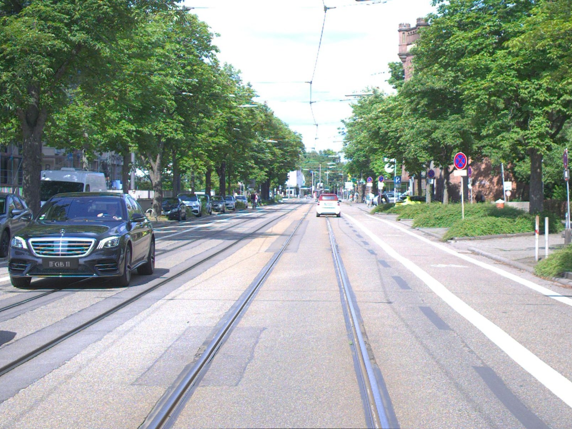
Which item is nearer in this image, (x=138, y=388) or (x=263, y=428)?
(x=263, y=428)

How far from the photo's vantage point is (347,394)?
923 cm

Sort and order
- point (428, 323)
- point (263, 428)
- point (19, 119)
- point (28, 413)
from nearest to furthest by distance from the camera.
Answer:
point (263, 428)
point (28, 413)
point (428, 323)
point (19, 119)

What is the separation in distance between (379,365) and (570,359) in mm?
2024

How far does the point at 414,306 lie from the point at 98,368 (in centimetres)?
710

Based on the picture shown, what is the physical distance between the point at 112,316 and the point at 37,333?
224 cm

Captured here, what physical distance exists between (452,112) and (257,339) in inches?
2398

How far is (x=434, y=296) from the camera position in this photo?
61.2ft

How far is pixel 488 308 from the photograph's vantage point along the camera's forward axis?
16655 mm

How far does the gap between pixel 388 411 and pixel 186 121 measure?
206 feet

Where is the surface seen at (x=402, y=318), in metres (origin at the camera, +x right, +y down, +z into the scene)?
(1.44, 1.28, 15.13)

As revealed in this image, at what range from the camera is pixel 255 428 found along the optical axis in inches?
310

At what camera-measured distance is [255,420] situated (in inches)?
320

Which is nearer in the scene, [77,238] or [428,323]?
[428,323]

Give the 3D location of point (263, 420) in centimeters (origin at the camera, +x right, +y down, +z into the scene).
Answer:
(-15, 136, 814)

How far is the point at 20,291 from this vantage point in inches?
749

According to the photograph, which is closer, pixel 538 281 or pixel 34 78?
pixel 538 281

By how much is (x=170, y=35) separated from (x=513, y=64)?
2215cm

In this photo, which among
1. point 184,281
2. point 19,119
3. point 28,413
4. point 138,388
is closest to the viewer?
point 28,413

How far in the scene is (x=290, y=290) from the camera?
63.1 feet

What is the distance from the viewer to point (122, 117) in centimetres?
4863

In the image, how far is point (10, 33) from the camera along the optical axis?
33.7 metres

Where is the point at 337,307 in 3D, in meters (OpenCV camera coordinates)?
(0.69, 1.23, 16.36)
